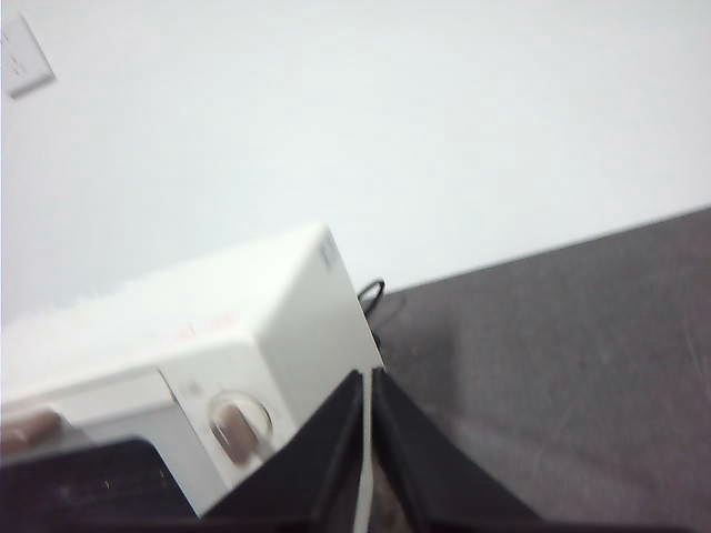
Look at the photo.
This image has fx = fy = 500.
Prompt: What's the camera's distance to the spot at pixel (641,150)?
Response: Roughly 67.2 cm from the viewpoint.

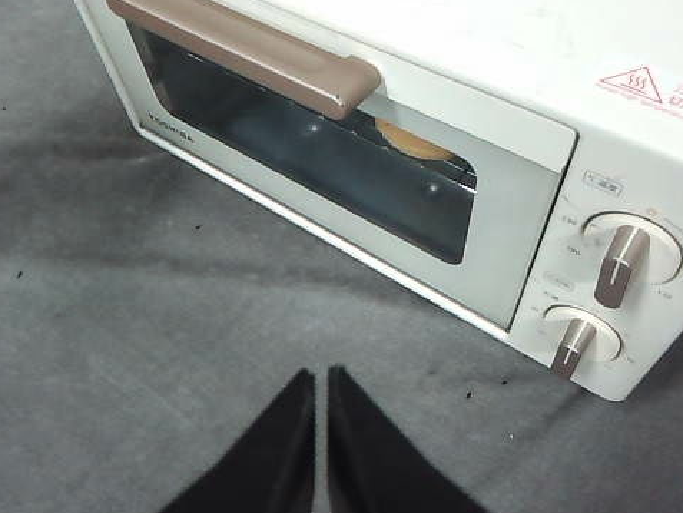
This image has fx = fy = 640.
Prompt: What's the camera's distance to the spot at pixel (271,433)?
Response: Roughly 9.5 cm from the viewpoint.

